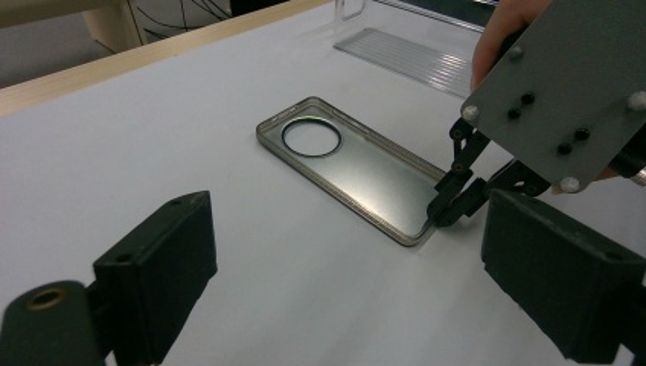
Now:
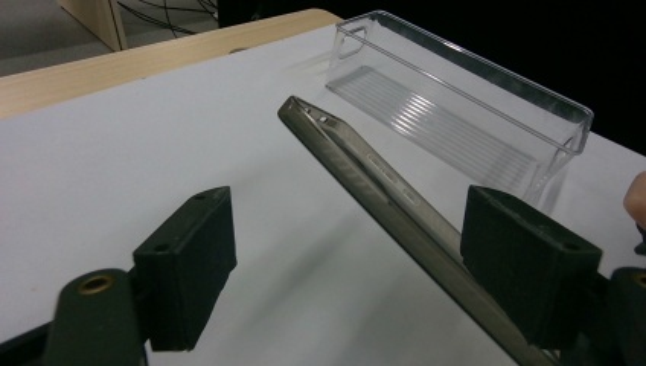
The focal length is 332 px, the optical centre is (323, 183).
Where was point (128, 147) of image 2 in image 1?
[169, 104]
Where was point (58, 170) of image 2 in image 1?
[117, 123]
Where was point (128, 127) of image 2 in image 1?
[167, 91]
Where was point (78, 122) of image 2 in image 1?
[127, 91]
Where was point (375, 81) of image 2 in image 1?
[377, 34]
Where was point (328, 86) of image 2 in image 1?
[335, 46]
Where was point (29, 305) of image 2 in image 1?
[110, 209]
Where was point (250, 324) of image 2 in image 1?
[282, 215]
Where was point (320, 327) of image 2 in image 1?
[341, 215]
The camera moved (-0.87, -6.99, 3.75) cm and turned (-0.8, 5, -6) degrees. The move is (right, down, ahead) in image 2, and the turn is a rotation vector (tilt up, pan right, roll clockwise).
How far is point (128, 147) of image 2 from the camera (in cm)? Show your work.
Same point in image 1: (169, 104)
Lens distortion: small
With the camera's turn undone = (169, 104) rotated by (0.8, -5, 6) degrees = (142, 77)
Parallax in y = 77 - 147 = -70 px
Pixels from centre = 77 - 183 = -106 px
Depth = (focal length * move down - pixels from centre * move ahead) / parallax = (332 * (-6.99) - (-106) * 3.75) / (-70) = (-2320.68 - (-397.5)) / (-70) = -1923.18 / (-70) = 27.5 cm
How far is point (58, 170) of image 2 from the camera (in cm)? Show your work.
Same point in image 1: (117, 123)
Lens distortion: small
With the camera's turn undone = (117, 123) rotated by (0.8, -5, 6) degrees = (82, 90)
Parallax in y = 90 - 170 = -80 px
Pixels from centre = 90 - 183 = -93 px
Depth = (focal length * move down - pixels from centre * move ahead) / parallax = (332 * (-6.99) - (-93) * 3.75) / (-80) = (-2320.68 - (-348.75)) / (-80) = -1971.93 / (-80) = 24.6 cm
